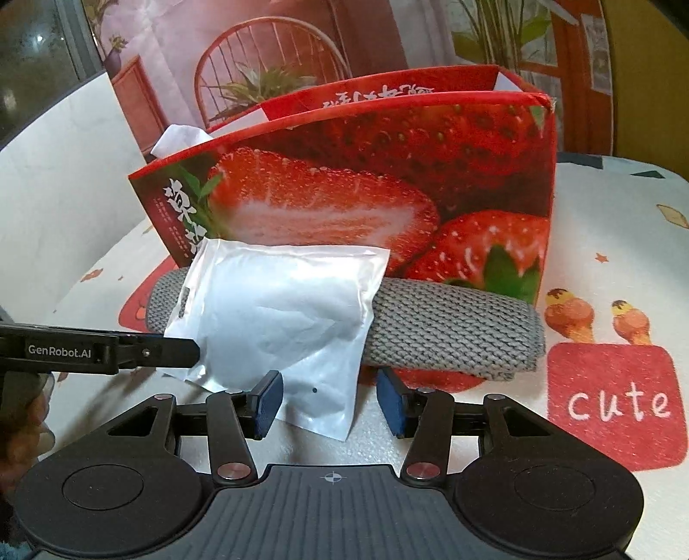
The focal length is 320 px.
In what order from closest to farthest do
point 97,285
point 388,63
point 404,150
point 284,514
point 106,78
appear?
point 284,514 → point 404,150 → point 97,285 → point 388,63 → point 106,78

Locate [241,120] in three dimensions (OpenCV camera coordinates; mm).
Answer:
(-110, -220, 339)

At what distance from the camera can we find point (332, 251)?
0.191 meters

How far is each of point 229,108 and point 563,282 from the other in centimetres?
76.6

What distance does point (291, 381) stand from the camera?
0.177m

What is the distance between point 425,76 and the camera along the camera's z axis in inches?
10.74

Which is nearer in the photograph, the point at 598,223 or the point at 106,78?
the point at 598,223

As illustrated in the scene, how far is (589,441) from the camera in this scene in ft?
0.357

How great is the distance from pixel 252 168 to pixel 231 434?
0.507 feet

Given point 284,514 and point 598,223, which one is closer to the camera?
point 284,514

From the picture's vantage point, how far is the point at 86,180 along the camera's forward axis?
2.966ft

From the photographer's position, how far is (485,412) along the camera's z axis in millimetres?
80

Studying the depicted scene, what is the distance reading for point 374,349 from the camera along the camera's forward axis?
0.556ft

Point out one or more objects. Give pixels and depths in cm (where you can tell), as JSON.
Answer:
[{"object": "chair", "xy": [271, 19]}, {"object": "box", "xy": [388, 181], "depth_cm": 15.3}, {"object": "grey cloth", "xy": [452, 332], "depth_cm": 15.1}]

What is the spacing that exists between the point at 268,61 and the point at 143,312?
1.872 ft

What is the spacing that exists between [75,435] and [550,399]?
34.4cm

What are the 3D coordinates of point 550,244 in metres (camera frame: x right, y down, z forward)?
(0.175, -0.047, 0.215)

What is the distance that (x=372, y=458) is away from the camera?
0.467 feet
